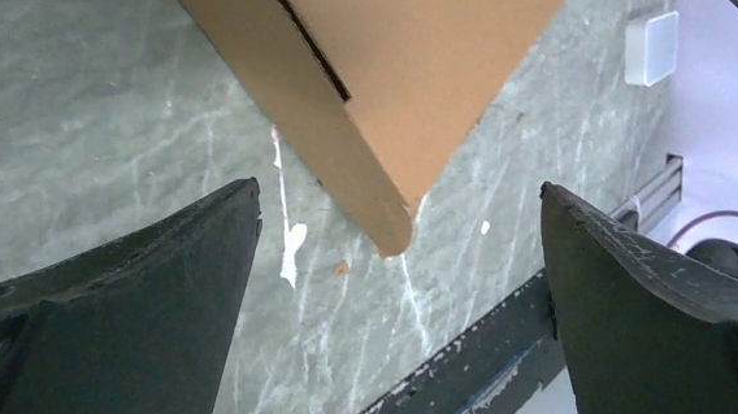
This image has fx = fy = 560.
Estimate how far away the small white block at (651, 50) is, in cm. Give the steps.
Real span ≈ 7.0 cm
Opposite edges: (651, 18), (651, 85)
Span in the image = 85 - 18 = 67 px
Depth = focal length * real span / span in the image = 560 * 7.0 / 67 = 58.5 cm
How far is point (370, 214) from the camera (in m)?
0.279
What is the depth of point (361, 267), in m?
0.324
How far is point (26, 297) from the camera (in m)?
0.074
